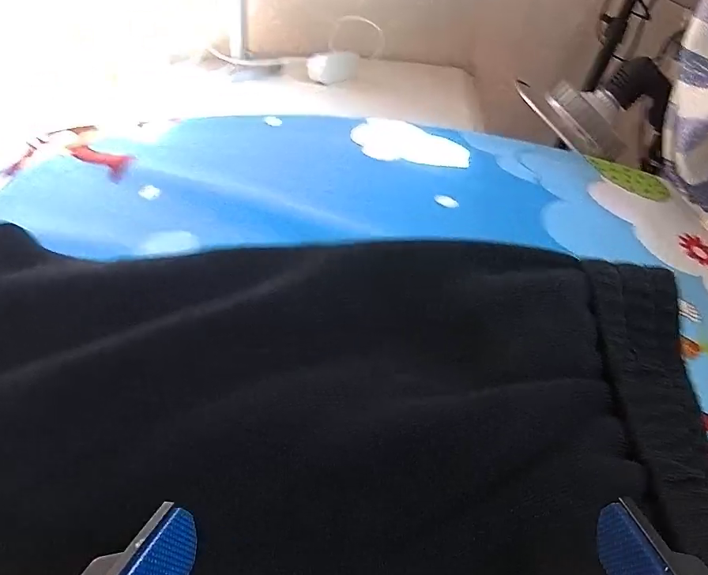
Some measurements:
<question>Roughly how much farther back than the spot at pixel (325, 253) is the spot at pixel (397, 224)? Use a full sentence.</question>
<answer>With the spot at pixel (325, 253) set to zero depth, the spot at pixel (397, 224) sits at 77 mm.</answer>
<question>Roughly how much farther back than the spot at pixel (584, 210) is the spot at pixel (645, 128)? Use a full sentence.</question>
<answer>With the spot at pixel (584, 210) set to zero depth, the spot at pixel (645, 128) sits at 202 mm.</answer>
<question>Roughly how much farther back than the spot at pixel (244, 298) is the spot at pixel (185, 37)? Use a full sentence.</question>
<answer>With the spot at pixel (244, 298) set to zero depth, the spot at pixel (185, 37) sits at 572 mm.</answer>
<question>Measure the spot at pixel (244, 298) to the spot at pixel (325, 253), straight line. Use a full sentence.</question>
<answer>The distance from the spot at pixel (244, 298) to the spot at pixel (325, 253) is 44 mm.</answer>
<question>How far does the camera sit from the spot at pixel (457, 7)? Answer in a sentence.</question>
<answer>The camera's distance to the spot at pixel (457, 7) comes out to 697 mm.</answer>
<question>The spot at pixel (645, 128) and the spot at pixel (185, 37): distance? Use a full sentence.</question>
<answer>The actual distance between the spot at pixel (645, 128) and the spot at pixel (185, 37) is close to 764 mm.</answer>
